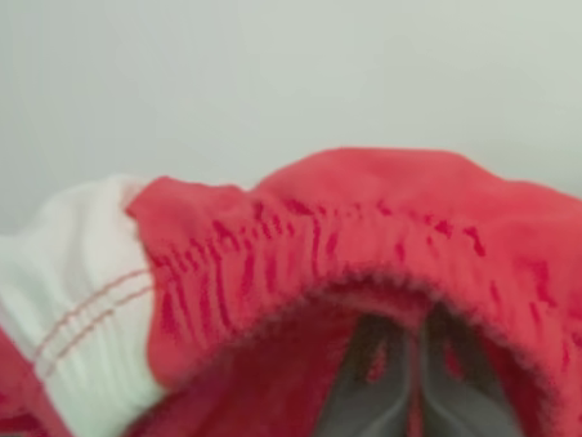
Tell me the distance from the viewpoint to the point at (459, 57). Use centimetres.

71.4 cm.

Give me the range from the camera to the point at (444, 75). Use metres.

0.719 m.

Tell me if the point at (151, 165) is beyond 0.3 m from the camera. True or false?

True.

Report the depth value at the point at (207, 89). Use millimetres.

647 mm.

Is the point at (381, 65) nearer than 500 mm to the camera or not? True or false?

False.

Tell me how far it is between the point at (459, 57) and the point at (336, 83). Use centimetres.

15.1 cm.

